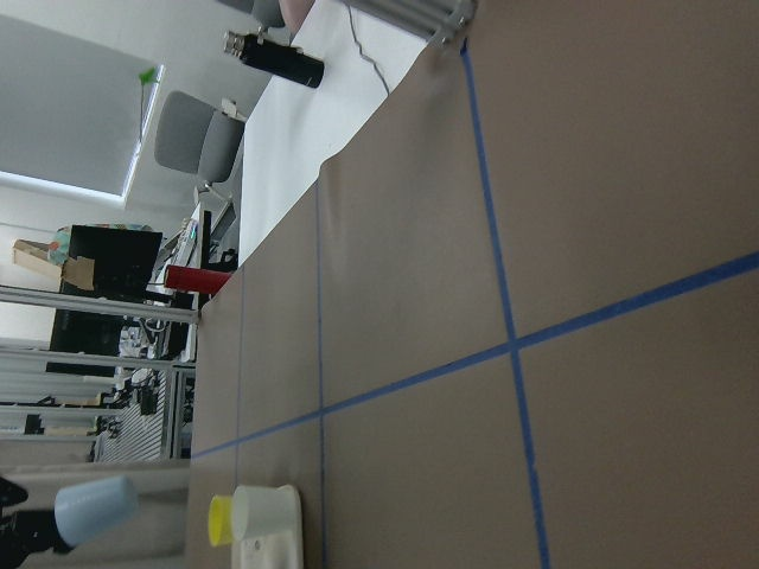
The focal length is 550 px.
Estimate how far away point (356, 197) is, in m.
0.803
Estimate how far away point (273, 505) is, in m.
0.791
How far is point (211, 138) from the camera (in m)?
3.047
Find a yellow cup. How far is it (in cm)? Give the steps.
Pixel: (219, 510)
Edges: (219, 496), (219, 545)
Span in the image = 545 - 496 = 49 px
Actual span ≈ 7.4 cm
Depth = focal length * actual span / span in the image = 550 * 7.4 / 49 = 83.1 cm
